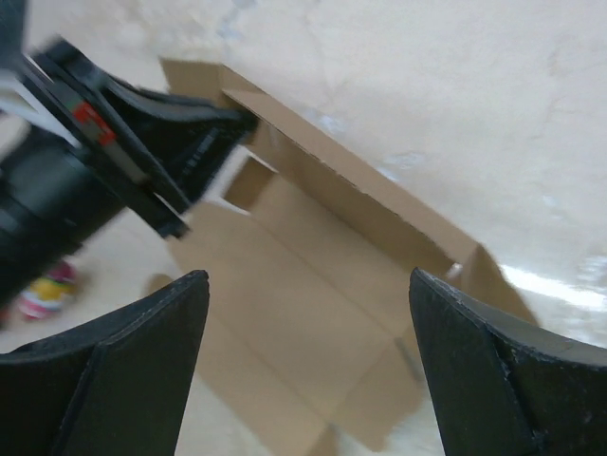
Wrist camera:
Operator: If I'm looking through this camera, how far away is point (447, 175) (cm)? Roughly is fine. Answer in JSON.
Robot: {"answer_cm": 31}
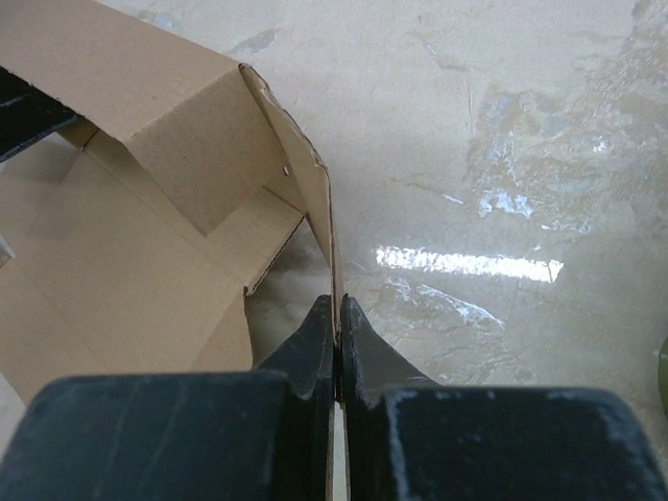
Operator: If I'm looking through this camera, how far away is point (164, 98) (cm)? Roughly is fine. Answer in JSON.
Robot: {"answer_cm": 13}
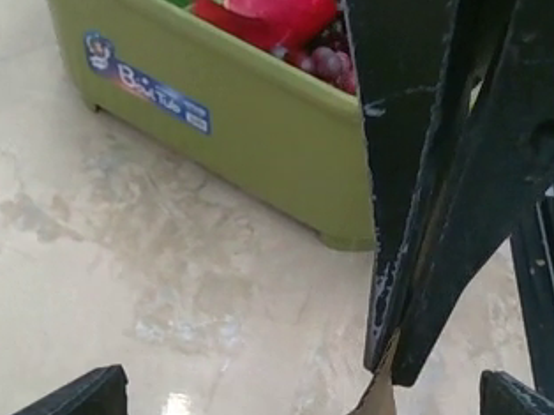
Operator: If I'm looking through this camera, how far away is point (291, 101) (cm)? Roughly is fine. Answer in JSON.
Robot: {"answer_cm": 45}
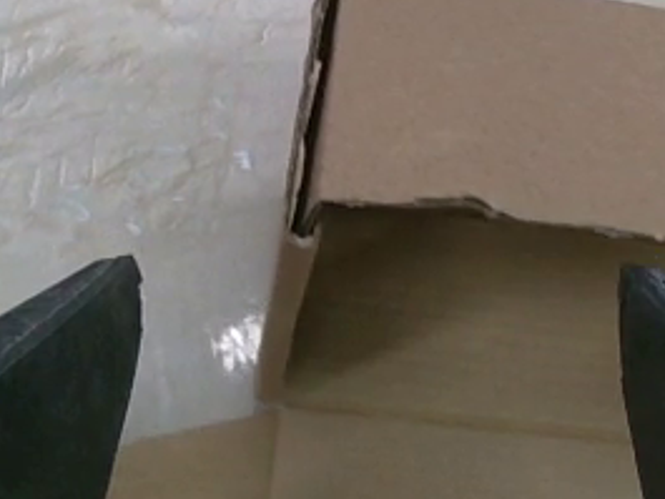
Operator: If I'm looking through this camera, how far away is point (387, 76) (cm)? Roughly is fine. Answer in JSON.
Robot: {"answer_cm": 15}
